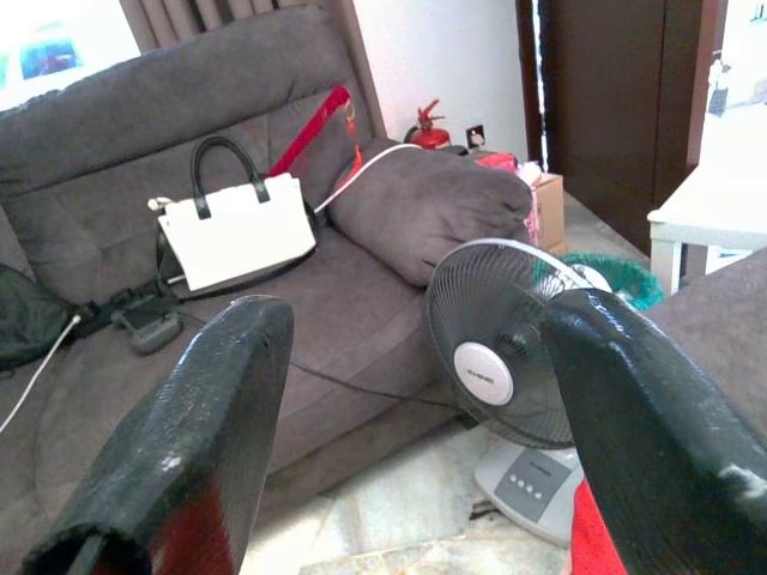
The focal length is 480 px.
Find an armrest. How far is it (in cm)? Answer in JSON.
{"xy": [422, 203], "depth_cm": 89.8}
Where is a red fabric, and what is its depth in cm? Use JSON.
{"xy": [587, 556], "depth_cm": 43.4}
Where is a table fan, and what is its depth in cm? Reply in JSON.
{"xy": [491, 288], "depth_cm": 68.6}
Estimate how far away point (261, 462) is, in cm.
8.0
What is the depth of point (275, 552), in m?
0.96
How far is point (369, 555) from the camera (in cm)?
91.9
